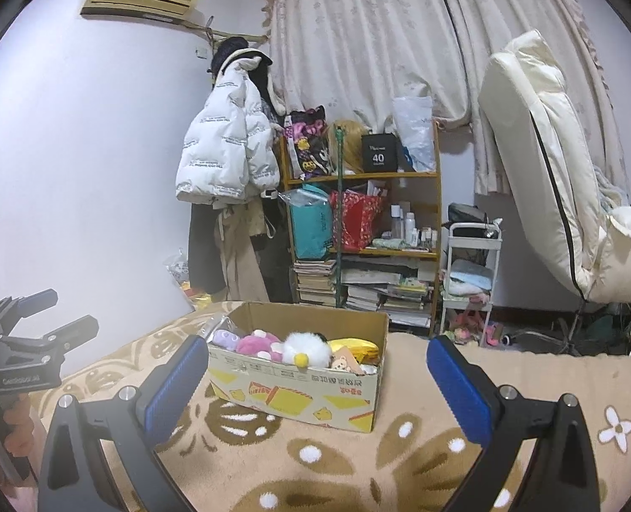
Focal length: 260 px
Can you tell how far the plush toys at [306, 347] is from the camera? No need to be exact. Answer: Depth: 280 mm.
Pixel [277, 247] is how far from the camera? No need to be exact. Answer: Its depth is about 1361 mm.
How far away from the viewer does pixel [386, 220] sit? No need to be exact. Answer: It's about 1179 mm away.
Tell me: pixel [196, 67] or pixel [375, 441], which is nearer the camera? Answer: Closer: pixel [375, 441]
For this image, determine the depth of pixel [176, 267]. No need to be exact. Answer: 1205 mm or so.
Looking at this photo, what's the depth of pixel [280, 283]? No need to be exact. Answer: That's 1404 mm.
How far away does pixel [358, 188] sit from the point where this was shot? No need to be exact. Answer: It's roughly 1074 mm from the lens.
